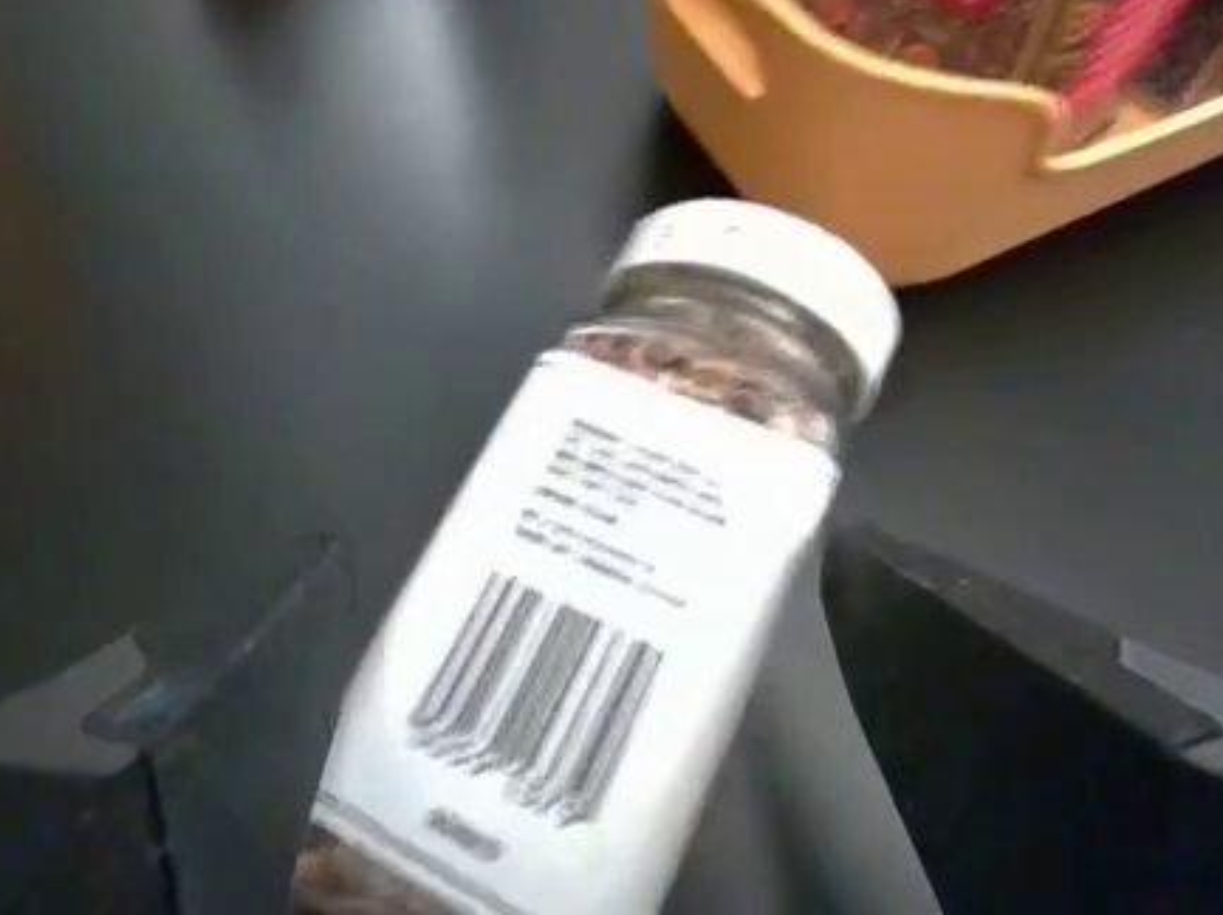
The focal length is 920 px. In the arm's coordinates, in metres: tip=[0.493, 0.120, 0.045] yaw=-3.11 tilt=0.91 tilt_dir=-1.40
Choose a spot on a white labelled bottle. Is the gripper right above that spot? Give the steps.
White labelled bottle: pixel (603, 577)
Where the gripper would land: (611, 563)
Error right in the image: about -0.001 m
Error up in the image: about -0.001 m
Image right, in the arm's axes = (cos(yaw), sin(yaw)) = (cos(-3.11), sin(-3.11)) = (-1.000, -0.032)
Image up, in the arm's axes = (-sin(yaw), cos(yaw)) = (0.032, -1.000)
Move = error right * image right + error up * image up = -0.001 * (-1.000, -0.032) + (-0.001) * (0.032, -1.000) = (0.001, 0.001) m
Goal = tip + move = (0.493, 0.120) + (0.001, 0.001) = (0.494, 0.121) m
Distance to move = sqrt(0.001^2 + 0.001^2) = 0.001 m
Lined up (within 0.02 m)? 0.001 < 0.02, so yes
